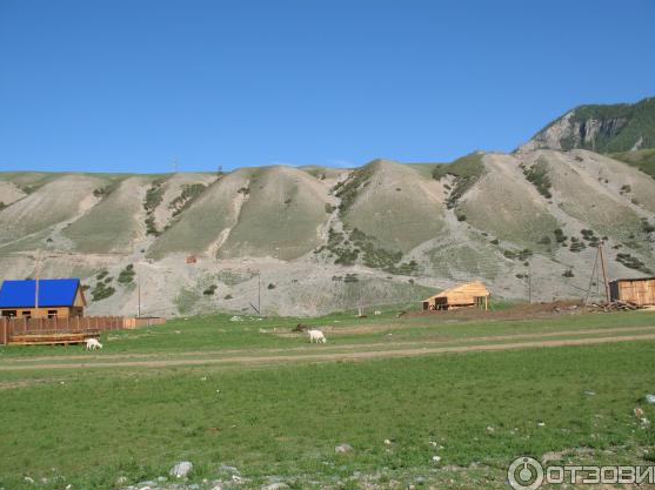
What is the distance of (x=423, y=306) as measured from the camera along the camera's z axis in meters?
78.1

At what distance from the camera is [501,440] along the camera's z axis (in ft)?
43.7

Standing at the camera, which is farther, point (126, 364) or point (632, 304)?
point (632, 304)

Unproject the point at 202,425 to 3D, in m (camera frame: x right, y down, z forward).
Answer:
(-3.20, 4.66, 16.31)

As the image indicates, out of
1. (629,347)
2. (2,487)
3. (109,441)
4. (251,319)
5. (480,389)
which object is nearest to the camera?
(2,487)

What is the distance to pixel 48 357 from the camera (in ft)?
130

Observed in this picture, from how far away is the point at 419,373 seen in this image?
24171mm

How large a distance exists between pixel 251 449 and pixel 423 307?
66.1m

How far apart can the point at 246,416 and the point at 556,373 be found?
11481 millimetres

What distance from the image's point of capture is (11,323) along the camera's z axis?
52.7 m

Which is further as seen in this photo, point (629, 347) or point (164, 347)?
point (164, 347)

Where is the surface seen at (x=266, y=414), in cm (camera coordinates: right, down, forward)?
(-168, 466, 1744)

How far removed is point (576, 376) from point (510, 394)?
403 centimetres

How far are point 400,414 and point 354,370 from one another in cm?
924

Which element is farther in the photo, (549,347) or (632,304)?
(632,304)

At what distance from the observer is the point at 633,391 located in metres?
18.0

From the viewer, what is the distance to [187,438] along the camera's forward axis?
1508 cm

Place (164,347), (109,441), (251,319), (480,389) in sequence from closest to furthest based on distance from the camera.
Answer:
(109,441) → (480,389) → (164,347) → (251,319)

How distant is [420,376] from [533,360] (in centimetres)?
608

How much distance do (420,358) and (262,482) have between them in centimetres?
1880

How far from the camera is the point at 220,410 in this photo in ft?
59.9

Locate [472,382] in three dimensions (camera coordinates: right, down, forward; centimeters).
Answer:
(484, 461, 2118)

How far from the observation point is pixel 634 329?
41848 millimetres
